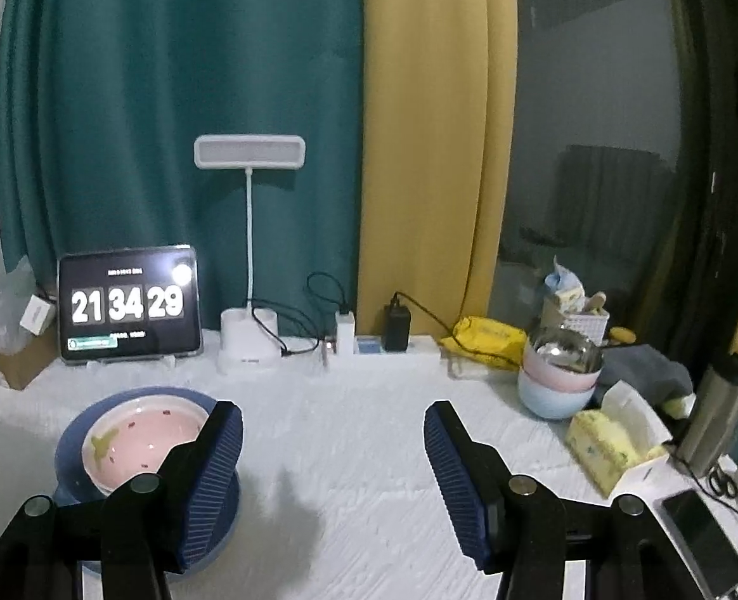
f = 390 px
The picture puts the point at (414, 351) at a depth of 627 millimeters.
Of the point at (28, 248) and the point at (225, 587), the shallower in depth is the point at (225, 587).
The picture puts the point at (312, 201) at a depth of 603 millimeters.
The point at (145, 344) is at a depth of 541 millimeters.
